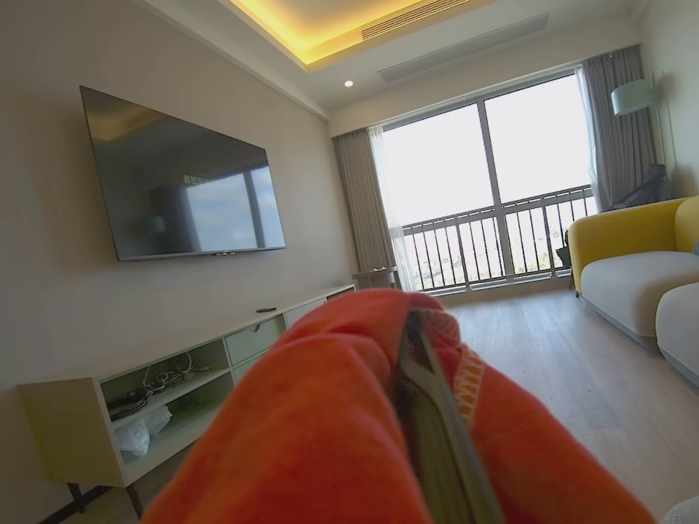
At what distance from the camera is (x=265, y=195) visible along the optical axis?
2393mm

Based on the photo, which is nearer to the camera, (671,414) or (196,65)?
(671,414)

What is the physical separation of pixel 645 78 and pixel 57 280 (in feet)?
12.643

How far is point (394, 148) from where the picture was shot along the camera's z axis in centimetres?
365.9

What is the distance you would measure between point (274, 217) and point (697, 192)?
2890mm

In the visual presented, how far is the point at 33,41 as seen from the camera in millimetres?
1437

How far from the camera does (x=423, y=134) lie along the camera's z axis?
3.529 m

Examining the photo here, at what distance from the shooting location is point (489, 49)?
3010mm

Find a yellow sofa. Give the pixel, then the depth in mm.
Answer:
(621, 217), 2194 mm

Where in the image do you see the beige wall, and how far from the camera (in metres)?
(10, 217), 1.298 metres

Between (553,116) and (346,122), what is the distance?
1.946 m

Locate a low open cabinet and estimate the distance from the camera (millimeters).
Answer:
(162, 393), 1410 millimeters

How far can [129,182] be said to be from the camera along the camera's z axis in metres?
1.585

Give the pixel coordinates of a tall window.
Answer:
(491, 167)

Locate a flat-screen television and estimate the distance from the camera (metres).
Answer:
(176, 181), 1.800 metres

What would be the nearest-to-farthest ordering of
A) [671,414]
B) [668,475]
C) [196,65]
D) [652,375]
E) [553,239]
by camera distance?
1. [668,475]
2. [671,414]
3. [652,375]
4. [196,65]
5. [553,239]

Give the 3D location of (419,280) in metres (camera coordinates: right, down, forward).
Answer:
(0.734, 0.202, 3.731)

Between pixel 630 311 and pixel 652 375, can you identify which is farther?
pixel 630 311

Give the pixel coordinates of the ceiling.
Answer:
(577,15)

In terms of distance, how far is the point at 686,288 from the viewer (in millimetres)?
1162

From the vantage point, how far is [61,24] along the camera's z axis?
154.5 cm

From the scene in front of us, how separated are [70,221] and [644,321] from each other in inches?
91.53

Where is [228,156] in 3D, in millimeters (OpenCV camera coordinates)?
(-679, -602, 2147)
